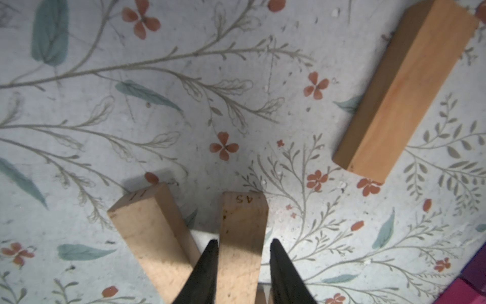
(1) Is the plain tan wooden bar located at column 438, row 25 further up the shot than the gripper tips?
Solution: yes
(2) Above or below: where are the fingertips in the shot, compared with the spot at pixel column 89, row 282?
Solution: above
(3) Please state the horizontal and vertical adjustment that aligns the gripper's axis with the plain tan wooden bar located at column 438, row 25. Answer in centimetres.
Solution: right by 8.0 centimetres; up by 10.0 centimetres
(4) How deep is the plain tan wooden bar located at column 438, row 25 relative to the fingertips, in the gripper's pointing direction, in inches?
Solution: approx. 0.9 inches
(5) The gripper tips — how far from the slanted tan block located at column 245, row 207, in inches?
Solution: approx. 1.2 inches
